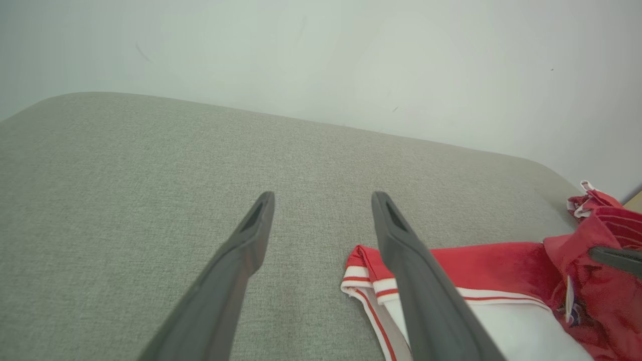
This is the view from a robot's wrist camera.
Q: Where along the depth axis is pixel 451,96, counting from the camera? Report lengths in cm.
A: about 60.9 centimetres
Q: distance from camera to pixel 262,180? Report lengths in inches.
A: about 10.5 inches
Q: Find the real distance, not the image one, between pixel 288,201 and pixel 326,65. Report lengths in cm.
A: about 39.1 centimetres
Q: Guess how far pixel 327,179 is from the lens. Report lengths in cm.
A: about 29.4 centimetres
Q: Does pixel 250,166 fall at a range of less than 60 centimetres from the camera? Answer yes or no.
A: yes
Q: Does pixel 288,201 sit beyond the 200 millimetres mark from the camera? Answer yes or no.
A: yes
